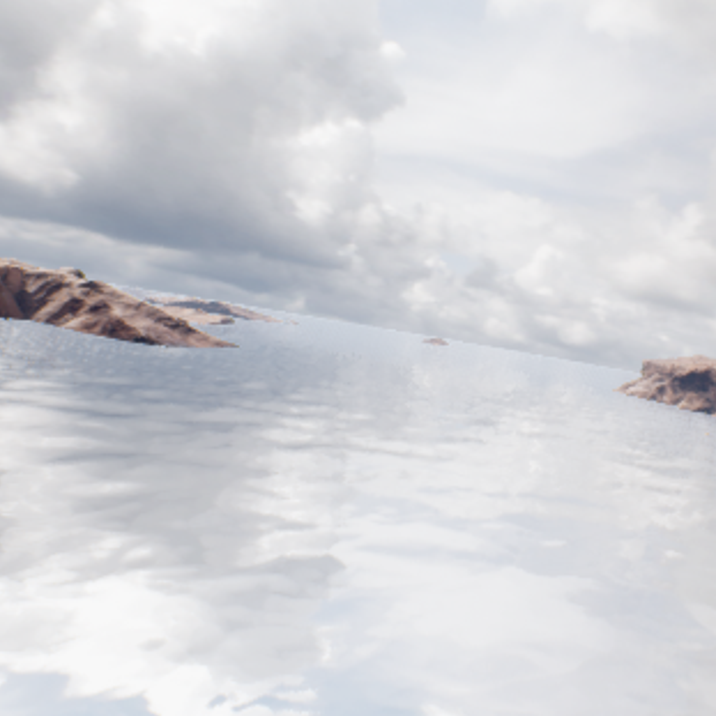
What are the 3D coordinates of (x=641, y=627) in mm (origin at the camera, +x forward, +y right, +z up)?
(34971, 13982, -13240)

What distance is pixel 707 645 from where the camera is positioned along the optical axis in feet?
110

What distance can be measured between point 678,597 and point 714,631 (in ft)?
14.6

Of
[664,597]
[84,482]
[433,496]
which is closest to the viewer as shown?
[664,597]

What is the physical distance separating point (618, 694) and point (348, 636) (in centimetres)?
1086

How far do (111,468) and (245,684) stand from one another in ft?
93.9

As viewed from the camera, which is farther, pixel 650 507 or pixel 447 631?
pixel 650 507

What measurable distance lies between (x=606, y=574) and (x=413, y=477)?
21712 millimetres

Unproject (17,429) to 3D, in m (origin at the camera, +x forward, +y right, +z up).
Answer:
(60.56, -23.89, -5.07)

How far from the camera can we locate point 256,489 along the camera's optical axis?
5197cm

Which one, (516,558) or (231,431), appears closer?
(516,558)

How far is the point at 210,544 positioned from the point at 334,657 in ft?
42.0

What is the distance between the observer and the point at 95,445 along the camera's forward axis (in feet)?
193

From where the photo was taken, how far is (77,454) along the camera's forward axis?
55.2m

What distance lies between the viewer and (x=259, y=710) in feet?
83.2

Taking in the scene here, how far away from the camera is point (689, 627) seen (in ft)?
117

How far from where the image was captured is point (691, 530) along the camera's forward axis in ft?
182

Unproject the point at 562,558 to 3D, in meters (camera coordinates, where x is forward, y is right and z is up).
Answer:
(44.55, 12.83, -12.37)

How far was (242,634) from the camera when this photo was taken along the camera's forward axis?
1202 inches

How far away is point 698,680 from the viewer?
2994 centimetres

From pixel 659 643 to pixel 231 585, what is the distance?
1966 cm

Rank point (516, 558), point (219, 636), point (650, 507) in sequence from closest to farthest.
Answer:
1. point (219, 636)
2. point (516, 558)
3. point (650, 507)

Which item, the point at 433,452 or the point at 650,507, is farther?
the point at 433,452
